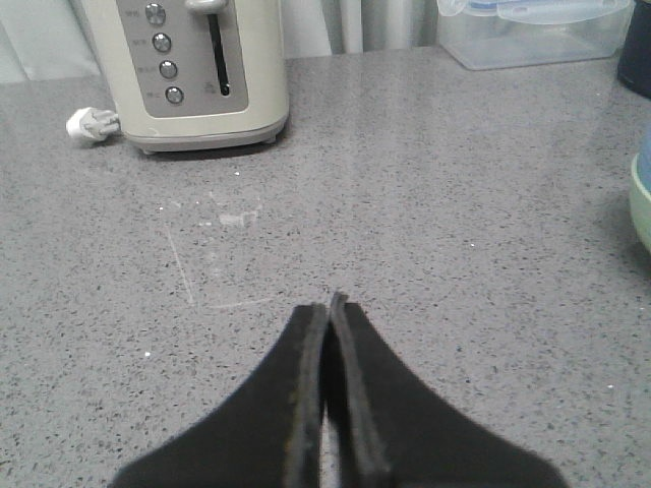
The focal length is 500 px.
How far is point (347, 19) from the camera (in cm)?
63.6
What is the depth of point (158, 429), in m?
0.237
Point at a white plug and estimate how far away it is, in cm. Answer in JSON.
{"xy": [92, 124], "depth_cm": 45.8}
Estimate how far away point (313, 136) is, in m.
0.472
